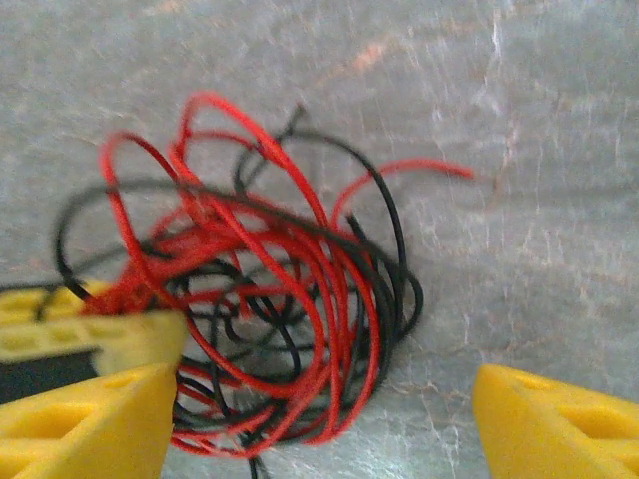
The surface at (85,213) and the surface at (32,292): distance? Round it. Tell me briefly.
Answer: Around 6 inches, point to point.
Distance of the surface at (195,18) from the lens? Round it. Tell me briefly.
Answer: Around 10 inches.
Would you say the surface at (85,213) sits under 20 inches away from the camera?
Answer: Yes
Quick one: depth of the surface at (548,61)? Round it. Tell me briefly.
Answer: That's 6 inches.
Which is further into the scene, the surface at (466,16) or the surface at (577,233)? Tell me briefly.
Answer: The surface at (466,16) is further.
